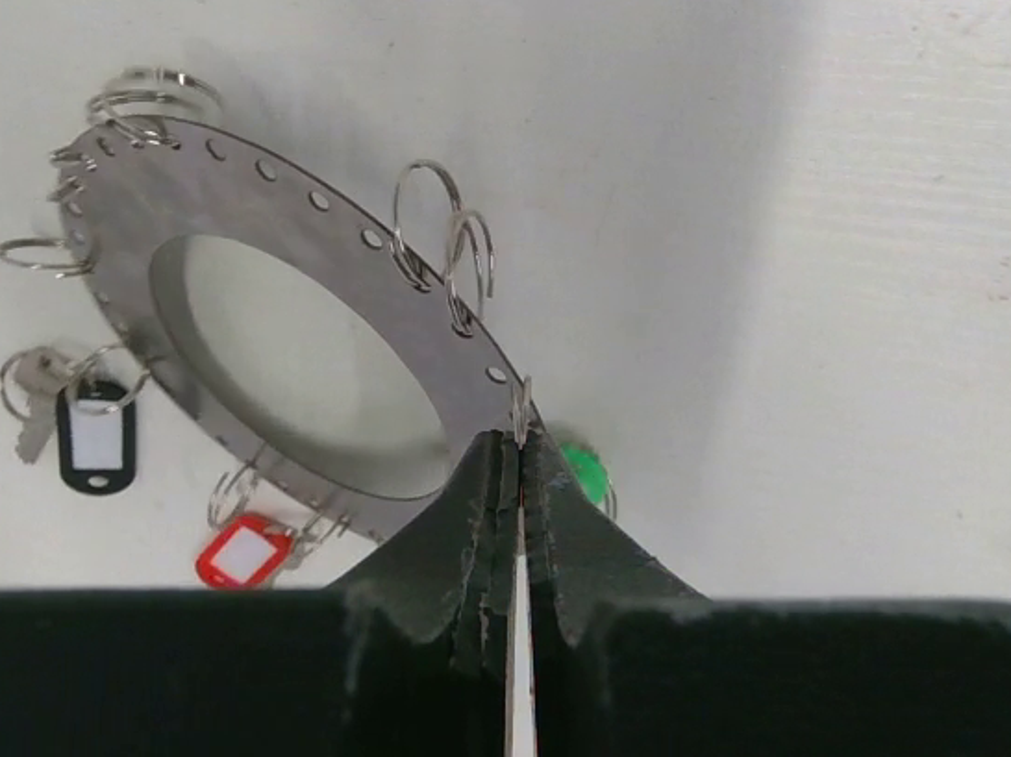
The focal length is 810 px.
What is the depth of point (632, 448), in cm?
22.8
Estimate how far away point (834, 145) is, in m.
0.173
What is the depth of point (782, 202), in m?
0.182
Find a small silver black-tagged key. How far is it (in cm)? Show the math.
Position in the image: (95, 439)
Endpoints: (58, 435), (136, 435)
Span in pixels = 136 - 58 = 78 px
Actual span ≈ 2.6 cm
Depth = focal length * actual span / span in pixels = 810 * 2.6 / 78 = 27.0 cm
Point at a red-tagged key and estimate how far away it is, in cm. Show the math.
Position in the image: (243, 554)
Endpoints: (217, 533), (273, 576)
Span in pixels = sqrt((273 - 217)^2 + (576 - 533)^2) = 71 px
Actual span ≈ 2.4 cm
Depth = focal length * actual span / span in pixels = 810 * 2.4 / 71 = 27.4 cm
